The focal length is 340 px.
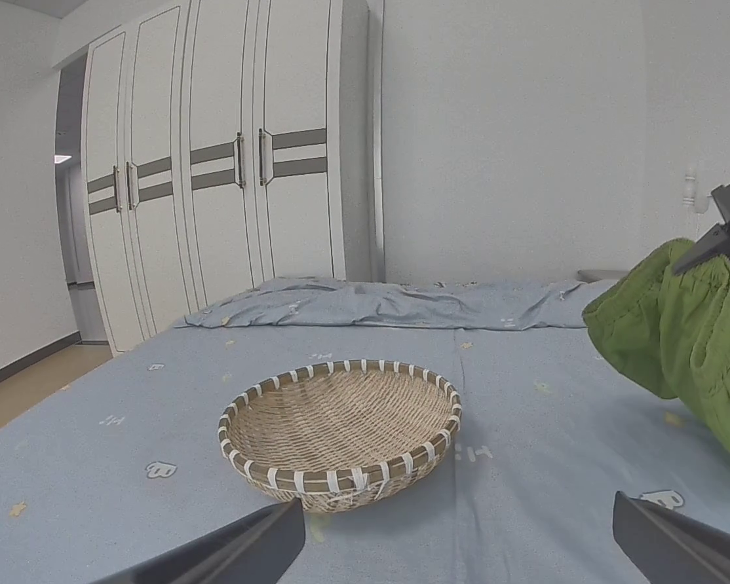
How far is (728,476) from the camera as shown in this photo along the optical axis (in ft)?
0.693

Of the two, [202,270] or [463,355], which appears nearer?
[463,355]

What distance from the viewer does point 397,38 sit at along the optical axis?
170.3 centimetres

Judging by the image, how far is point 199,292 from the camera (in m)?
1.682

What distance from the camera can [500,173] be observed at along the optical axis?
172.9 centimetres

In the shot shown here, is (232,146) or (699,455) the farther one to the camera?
(232,146)

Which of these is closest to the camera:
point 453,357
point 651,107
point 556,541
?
point 556,541

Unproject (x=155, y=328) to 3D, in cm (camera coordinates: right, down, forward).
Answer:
(-115.9, 17.2, 179.8)

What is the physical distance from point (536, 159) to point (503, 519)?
1875 mm

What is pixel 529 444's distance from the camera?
36.9 cm

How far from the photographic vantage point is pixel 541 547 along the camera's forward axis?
22.4 cm

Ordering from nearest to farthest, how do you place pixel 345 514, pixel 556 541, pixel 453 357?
pixel 556 541, pixel 345 514, pixel 453 357

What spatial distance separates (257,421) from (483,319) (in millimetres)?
622

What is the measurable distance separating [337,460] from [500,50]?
2095 millimetres

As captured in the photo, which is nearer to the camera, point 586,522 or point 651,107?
point 586,522

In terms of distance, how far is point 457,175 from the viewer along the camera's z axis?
5.863 feet

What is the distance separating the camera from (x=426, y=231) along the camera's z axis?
1886 millimetres

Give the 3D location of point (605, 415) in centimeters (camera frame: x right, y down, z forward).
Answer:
(34.9, 18.1, 39.6)

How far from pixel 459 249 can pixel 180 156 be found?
1.495 metres

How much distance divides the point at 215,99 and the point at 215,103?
0.059 feet

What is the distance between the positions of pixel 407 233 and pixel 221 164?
1006 millimetres

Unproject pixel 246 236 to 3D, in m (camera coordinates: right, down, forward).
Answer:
(-0.536, -0.251, 1.560)

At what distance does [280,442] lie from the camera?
1.415 feet
